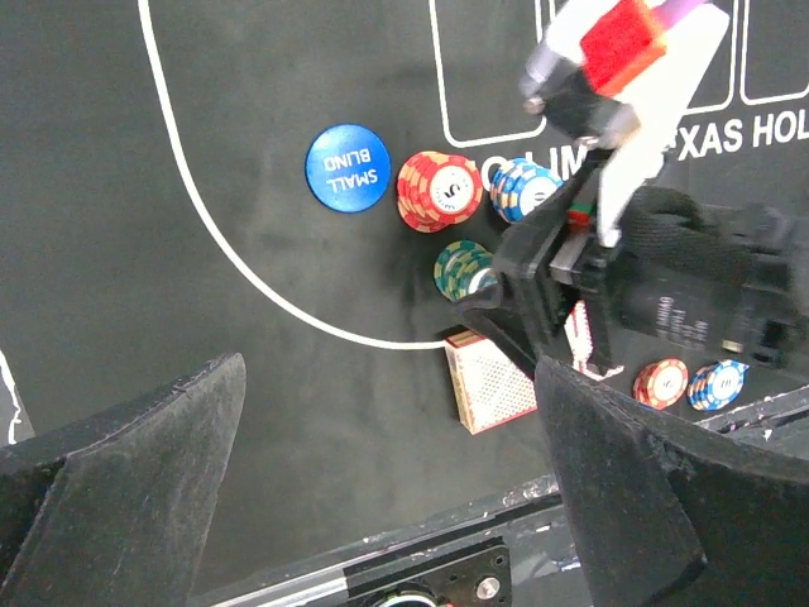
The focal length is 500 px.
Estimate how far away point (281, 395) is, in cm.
30.9
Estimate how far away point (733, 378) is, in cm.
41.0
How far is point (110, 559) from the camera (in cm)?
8.1
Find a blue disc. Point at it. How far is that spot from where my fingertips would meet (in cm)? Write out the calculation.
Where the fingertips would meet: pixel (388, 368), depth: about 14.9 cm
Blue disc: pixel (346, 158), depth: about 28.1 cm
Forward = object depth - fingertip depth = 28.1 - 14.9 = 13.2 cm
Right of the fingertips: about -2.6 cm
Down from the fingertips: about -10.3 cm
Distance = sqrt(forward^2 + right^2 + down^2) = sqrt(13.2^2 + (-2.6)^2 + (-10.3)^2) = 16.9 cm
